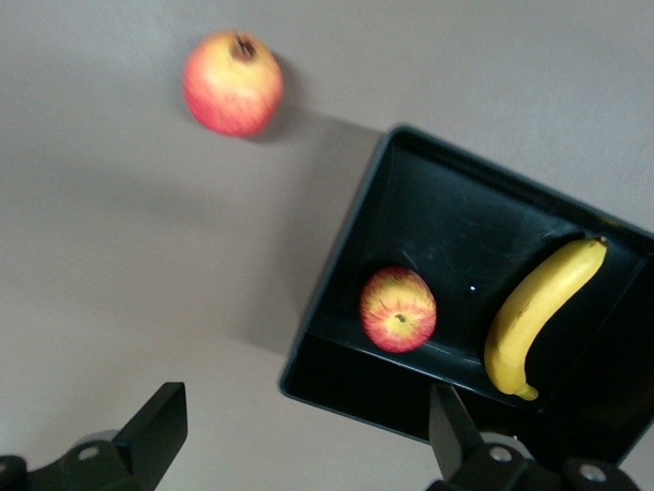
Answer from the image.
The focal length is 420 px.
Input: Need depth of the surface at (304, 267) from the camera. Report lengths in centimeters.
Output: 42.6 cm from the camera.
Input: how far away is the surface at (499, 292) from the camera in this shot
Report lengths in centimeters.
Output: Roughly 42.9 cm from the viewpoint.
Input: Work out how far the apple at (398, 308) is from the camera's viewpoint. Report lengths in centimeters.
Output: Approximately 36.4 cm.
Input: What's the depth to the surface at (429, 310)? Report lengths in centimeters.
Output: I'd say 36.8 cm.
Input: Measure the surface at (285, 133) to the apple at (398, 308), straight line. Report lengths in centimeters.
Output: My estimate is 19.0 cm.
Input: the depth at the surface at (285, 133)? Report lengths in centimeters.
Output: Depth: 38.5 cm.
